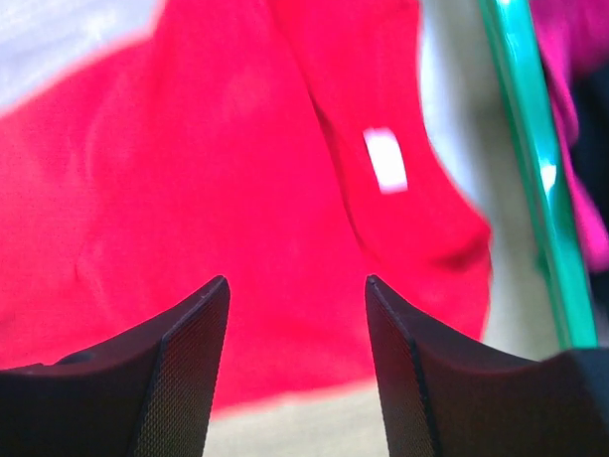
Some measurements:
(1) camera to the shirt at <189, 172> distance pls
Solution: 0.236 m
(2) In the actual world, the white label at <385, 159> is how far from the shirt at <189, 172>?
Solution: 0.116 m
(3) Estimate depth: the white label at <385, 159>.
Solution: 0.218 m
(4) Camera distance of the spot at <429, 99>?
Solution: 0.216 m
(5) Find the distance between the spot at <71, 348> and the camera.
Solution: 0.292 m
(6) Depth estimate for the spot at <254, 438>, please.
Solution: 0.310 m
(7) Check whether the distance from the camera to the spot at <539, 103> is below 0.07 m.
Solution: No
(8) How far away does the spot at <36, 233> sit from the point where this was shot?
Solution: 0.264 m
